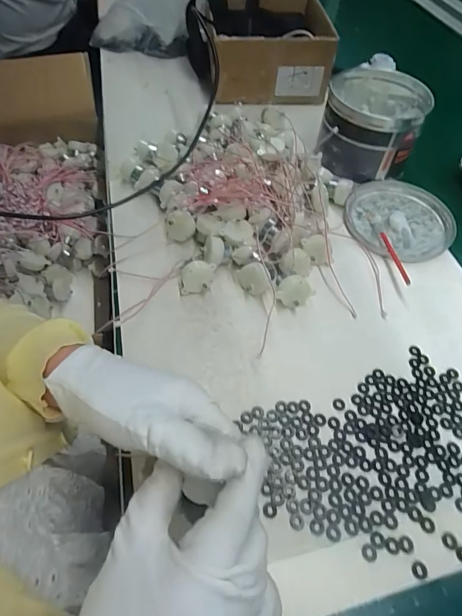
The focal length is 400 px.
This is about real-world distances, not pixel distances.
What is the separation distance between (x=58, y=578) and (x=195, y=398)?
0.149m

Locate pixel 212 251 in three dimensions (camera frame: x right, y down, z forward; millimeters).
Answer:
(-19, -63, 423)

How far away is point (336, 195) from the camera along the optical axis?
48.7 centimetres

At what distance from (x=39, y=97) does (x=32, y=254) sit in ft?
1.011

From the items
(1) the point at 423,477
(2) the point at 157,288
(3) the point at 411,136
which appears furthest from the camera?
(3) the point at 411,136

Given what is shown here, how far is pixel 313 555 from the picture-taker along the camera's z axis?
0.987 ft

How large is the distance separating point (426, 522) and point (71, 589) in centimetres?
25.5

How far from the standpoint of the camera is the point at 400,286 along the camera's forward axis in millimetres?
432

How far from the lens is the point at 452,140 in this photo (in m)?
0.883

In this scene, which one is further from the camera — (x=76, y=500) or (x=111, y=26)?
(x=111, y=26)

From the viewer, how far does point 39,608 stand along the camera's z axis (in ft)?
0.812

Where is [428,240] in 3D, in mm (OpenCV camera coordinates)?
(238, -83, 471)

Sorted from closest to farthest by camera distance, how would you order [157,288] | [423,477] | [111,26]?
1. [423,477]
2. [157,288]
3. [111,26]

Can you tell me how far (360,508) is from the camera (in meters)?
0.317

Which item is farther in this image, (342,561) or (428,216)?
(428,216)

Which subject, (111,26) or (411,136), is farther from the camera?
(111,26)

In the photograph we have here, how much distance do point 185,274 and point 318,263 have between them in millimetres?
150

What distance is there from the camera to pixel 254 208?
1.445 feet

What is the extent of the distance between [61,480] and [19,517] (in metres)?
0.062

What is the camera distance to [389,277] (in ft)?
1.433

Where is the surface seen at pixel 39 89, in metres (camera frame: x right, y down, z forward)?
(-0.330, -0.379, 0.654)

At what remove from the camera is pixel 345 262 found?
44.1 cm

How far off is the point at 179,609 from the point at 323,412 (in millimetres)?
196
